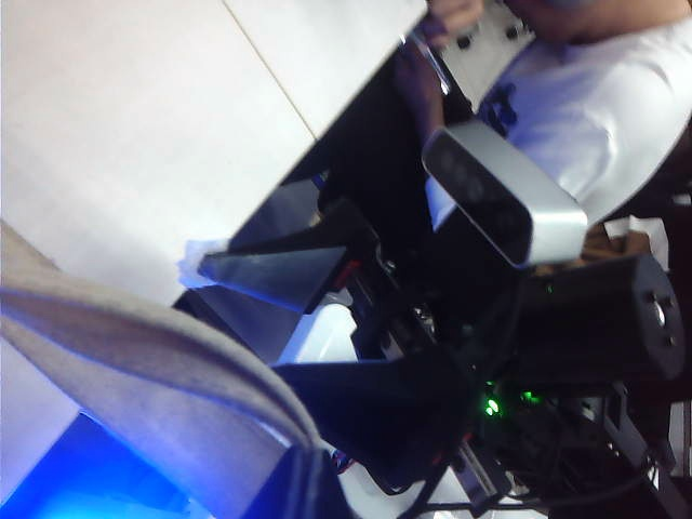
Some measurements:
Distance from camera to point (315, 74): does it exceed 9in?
yes
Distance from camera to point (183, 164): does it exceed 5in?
yes
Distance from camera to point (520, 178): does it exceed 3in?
yes
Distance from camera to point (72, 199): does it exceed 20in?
no
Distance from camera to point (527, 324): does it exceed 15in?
no
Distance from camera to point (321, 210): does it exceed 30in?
yes
